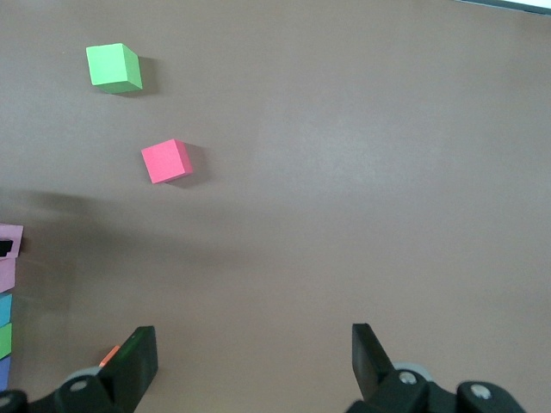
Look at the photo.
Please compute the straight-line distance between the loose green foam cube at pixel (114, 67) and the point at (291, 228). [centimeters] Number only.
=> 41.0
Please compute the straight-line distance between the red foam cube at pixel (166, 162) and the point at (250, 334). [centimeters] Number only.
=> 36.3
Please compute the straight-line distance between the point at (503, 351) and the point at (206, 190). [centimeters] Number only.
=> 66.0
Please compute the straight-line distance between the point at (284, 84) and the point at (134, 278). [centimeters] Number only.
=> 46.3
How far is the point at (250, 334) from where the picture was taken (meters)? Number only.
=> 0.651
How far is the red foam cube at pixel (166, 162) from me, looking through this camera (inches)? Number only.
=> 22.0
